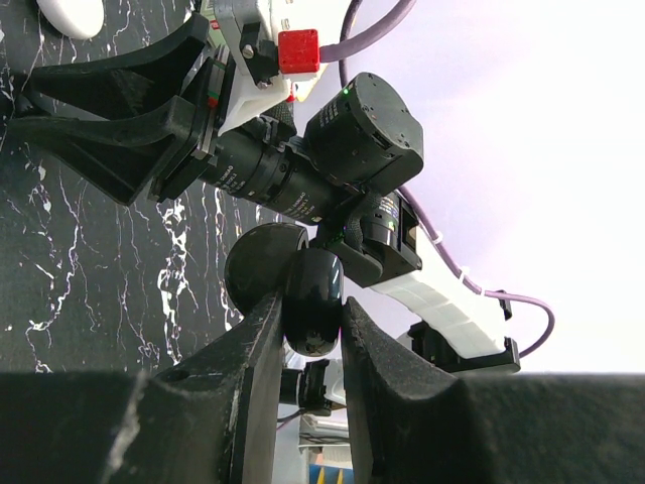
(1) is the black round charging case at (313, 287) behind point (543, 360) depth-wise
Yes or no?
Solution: No.
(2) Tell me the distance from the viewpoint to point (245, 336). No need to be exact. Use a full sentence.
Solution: The photo places point (245, 336) at a depth of 0.10 metres.
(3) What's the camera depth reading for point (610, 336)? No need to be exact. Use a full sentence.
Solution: Seen from the camera, point (610, 336) lies at a depth of 0.84 metres.
